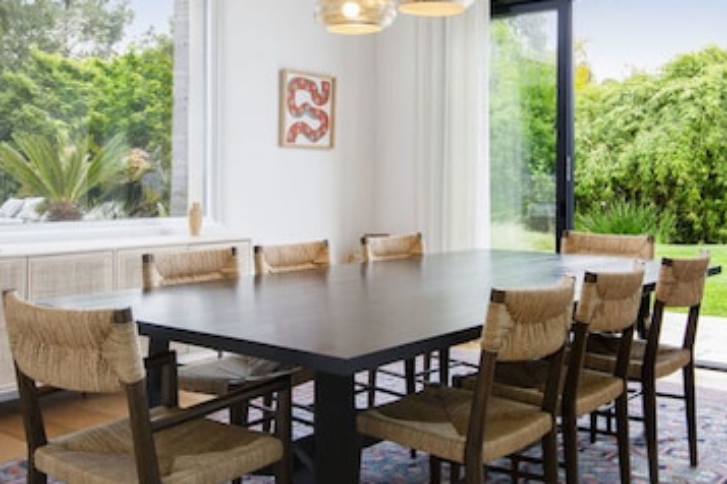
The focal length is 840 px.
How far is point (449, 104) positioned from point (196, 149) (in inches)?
70.2

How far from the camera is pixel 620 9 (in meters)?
7.20

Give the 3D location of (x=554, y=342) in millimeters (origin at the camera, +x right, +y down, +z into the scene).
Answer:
(515, 269, 2262)

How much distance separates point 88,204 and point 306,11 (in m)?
2.07

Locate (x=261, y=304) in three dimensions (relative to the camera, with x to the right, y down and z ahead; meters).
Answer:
(-0.30, 0.18, 2.53)

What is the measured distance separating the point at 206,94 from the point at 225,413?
222cm

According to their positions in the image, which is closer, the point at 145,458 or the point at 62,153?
the point at 145,458

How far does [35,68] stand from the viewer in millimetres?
4443

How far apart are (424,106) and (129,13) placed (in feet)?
7.02

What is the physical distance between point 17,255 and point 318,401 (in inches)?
92.1

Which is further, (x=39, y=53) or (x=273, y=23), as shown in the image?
(x=273, y=23)

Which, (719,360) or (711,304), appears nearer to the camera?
(719,360)

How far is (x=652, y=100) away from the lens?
774 centimetres

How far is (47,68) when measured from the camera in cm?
450

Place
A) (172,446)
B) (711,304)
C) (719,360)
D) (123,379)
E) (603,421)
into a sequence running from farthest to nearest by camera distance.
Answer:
1. (711,304)
2. (719,360)
3. (603,421)
4. (172,446)
5. (123,379)

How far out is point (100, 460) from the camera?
80.7 inches

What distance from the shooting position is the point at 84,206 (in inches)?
185

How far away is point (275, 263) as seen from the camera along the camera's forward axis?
3.48 m

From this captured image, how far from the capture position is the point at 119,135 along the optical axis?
488 centimetres

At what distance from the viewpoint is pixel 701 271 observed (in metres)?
3.04

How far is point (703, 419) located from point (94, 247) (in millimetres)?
3004

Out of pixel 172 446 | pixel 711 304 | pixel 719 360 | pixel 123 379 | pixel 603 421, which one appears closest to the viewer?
pixel 123 379

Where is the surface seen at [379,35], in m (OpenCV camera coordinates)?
(0.12, -1.57, 6.30)
